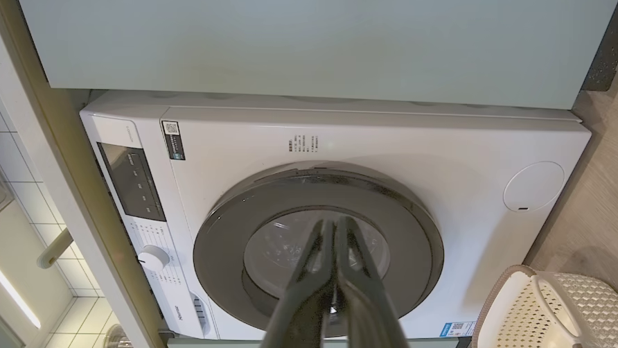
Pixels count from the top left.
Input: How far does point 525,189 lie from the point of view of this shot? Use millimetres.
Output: I'd say 596 millimetres.
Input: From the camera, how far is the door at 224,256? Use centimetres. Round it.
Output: 68 centimetres from the camera.
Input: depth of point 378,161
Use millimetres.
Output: 559 millimetres, roughly.
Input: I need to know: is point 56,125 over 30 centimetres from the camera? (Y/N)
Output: Y.
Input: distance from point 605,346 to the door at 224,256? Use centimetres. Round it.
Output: Straight line: 61 centimetres.
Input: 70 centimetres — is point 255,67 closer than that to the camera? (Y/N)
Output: Y.
